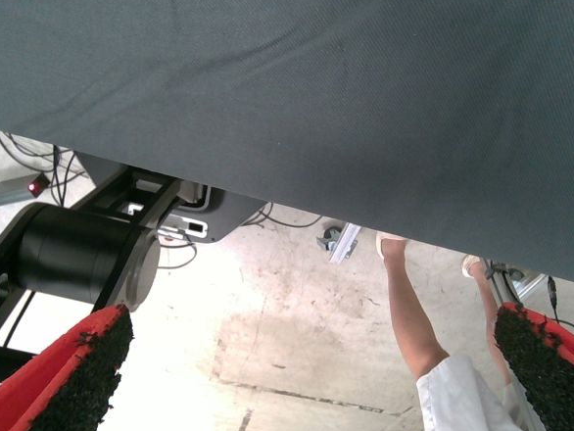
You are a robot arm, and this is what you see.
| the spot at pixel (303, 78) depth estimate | 18.0 cm |
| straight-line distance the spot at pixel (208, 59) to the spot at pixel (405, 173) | 11.7 cm |
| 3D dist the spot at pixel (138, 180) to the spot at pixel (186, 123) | 66.2 cm |
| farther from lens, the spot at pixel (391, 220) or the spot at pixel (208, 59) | the spot at pixel (391, 220) |
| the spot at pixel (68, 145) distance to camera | 21.3 cm |
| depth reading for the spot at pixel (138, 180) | 80.5 cm |
